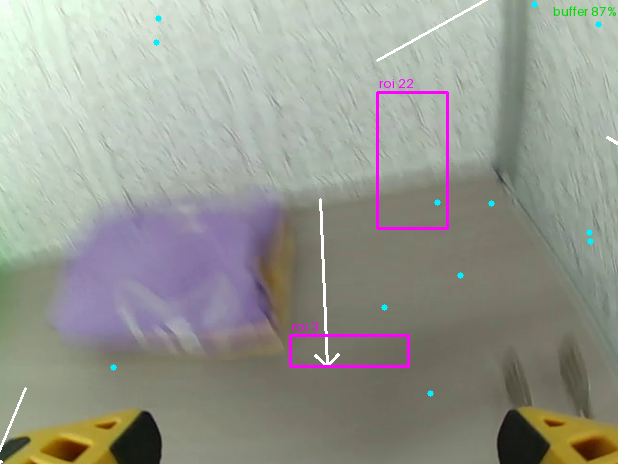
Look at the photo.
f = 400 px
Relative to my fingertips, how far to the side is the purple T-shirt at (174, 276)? left by 15.9 cm
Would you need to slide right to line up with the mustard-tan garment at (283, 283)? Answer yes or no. no
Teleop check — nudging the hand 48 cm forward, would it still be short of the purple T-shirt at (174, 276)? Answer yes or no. no
